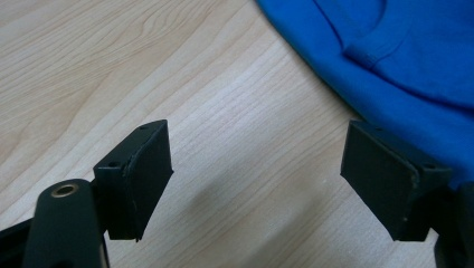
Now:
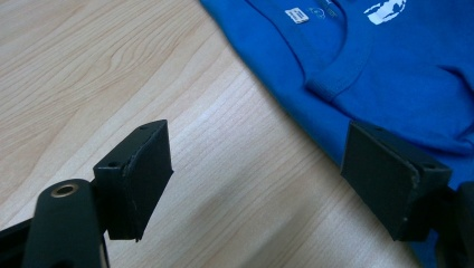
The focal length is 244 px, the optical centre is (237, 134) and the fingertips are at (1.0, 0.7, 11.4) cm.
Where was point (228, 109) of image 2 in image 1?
[262, 76]
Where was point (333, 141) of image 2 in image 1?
[374, 106]
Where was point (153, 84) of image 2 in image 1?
[186, 49]
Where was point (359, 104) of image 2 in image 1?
[402, 70]
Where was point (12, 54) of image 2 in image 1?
[47, 17]
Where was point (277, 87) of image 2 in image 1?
[314, 55]
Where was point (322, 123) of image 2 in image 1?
[362, 88]
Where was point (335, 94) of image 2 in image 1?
[376, 60]
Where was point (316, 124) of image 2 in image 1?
[356, 89]
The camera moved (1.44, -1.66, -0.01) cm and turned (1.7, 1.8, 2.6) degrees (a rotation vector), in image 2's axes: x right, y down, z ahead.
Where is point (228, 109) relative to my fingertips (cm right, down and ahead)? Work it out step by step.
Same point in image 1: (262, 76)
Lens distortion: small
Corrected for the turn = (262, 76) rotated by (-1.7, -1.8, -2.6) degrees = (252, 83)
Disparity in y = 83 − 109 = -26 px
Pixels from centre = 83 − 134 = -51 px
Depth = (focal length × move down − pixels from centre × move ahead) / disparity = (244 × (-1.66) − (-51) × (-0.01)) / (-26) = (-405.04 − 0.51) / (-26) = -405.55 / (-26) = 15.6 cm
Right of the camera = (x − centre x) × depth / focal length = (228 − 237) × 15.6 / 244 = -0.6 cm
Down from the camera = (y − centre y) × depth / focal length = (109 − 134) × 15.6 / 244 = -1.6 cm
From the fingertips = (right, down, depth) − fingertips = (-0.6, -1.6, 15.6) − (1.0, 0.7, 11.4) = (-1.6, -2.3, 4.2) cm
Between the fingers? no
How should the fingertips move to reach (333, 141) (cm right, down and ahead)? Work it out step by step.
Same point in image 1: (374, 106)
Lens distortion: small
Corrected for the turn = (374, 106) rotated by (-1.7, -1.8, -2.6) degrees = (362, 108)
Disparity in y = 108 − 141 = -33 px
Pixels from centre = 108 − 134 = -26 px
Depth = (focal length × move down − pixels from centre × move ahead) / disparity = (244 × (-1.66) − (-26) × (-0.01)) / (-33) = (-405.04 − 0.26) / (-33) = -405.3 / (-33) = 12.3 cm
Right of the camera = (x − centre x) × depth / focal length = (333 − 237) × 12.3 / 244 = 4.8 cm
Down from the camera = (y − centre y) × depth / focal length = (141 − 134) × 12.3 / 244 = 0.4 cm
From the fingertips = (right, down, depth) − fingertips = (4.8, 0.4, 12.3) − (1.0, 0.7, 11.4) = (3.8, -0.3, 0.9) cm
Between the fingers? maybe
